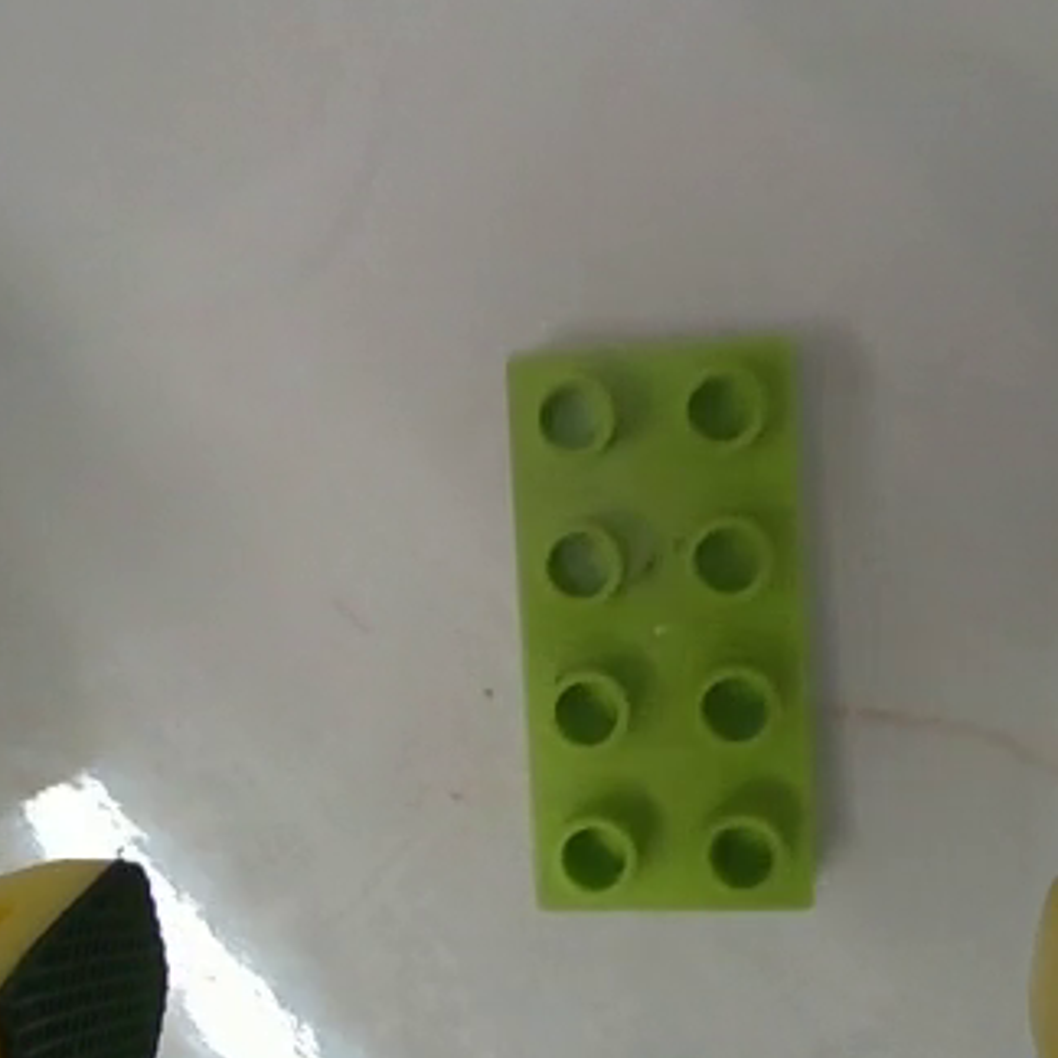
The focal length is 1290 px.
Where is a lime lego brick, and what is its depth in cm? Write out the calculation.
Position in the image: (664, 625)
Endpoints: (649, 339), (681, 910)
Apparent size = sqrt((681 - 649)**2 + (910 - 339)**2) = 572 px
True size ~ 6.3 cm
Depth = focal length * true size / apparent size = 1290 * 6.3 / 572 = 14.2 cm
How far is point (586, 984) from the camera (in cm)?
15.5
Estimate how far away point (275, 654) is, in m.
0.159
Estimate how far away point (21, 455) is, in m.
0.162
